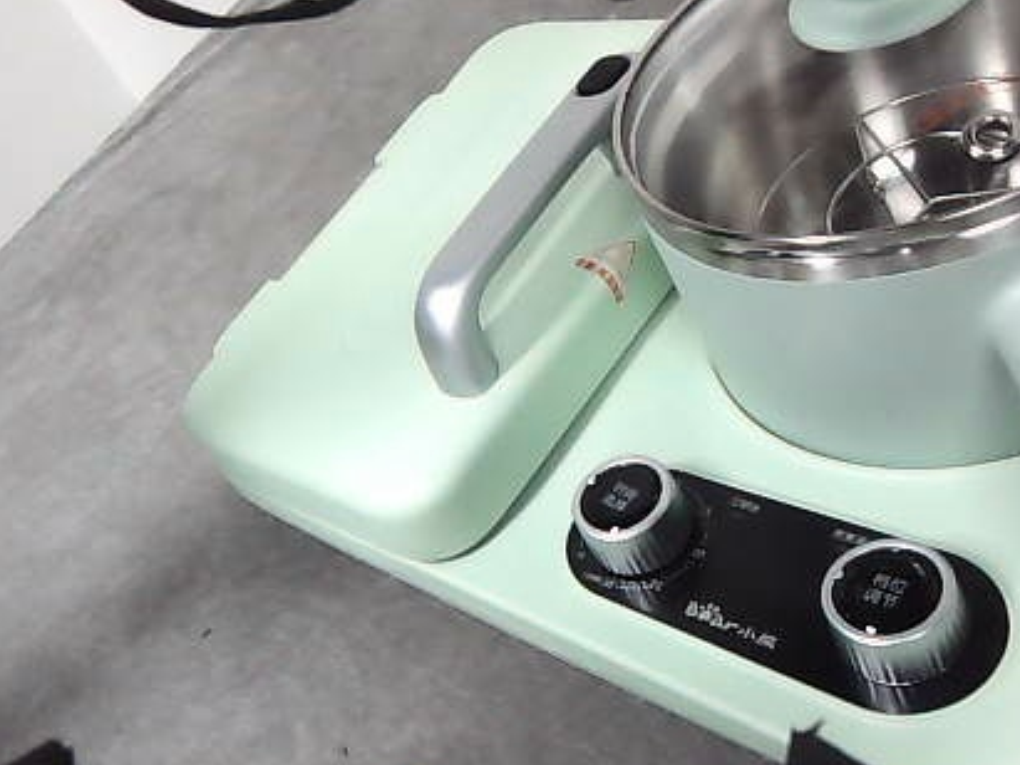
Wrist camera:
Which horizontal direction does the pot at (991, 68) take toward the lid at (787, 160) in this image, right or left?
Left.
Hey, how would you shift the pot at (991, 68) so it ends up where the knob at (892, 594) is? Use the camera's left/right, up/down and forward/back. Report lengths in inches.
Left 1.3 inches, down 5.5 inches, back 0.6 inches.
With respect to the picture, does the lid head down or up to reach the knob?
Down.
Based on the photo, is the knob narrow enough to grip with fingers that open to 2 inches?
Yep.
